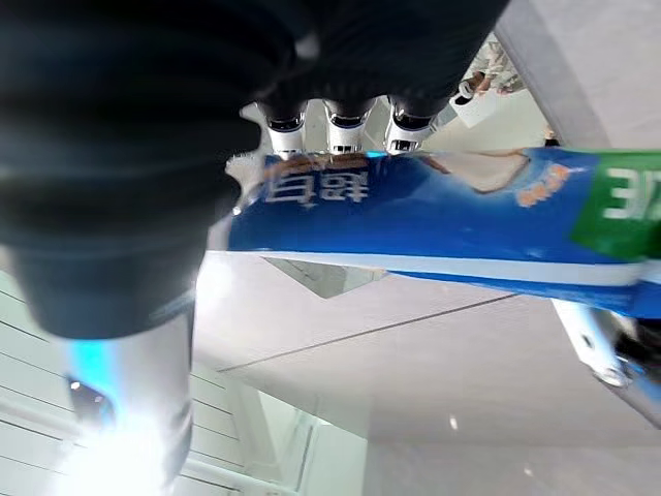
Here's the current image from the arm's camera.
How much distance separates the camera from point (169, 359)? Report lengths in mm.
The camera is 77 millimetres from point (169, 359).
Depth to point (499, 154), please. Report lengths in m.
Around 0.103 metres.
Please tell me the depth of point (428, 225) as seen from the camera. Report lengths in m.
Maybe 0.095 metres.
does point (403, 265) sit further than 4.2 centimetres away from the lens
Yes.
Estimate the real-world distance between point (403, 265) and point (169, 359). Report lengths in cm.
Around 6.8 centimetres, point to point.
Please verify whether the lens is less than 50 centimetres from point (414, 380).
No.
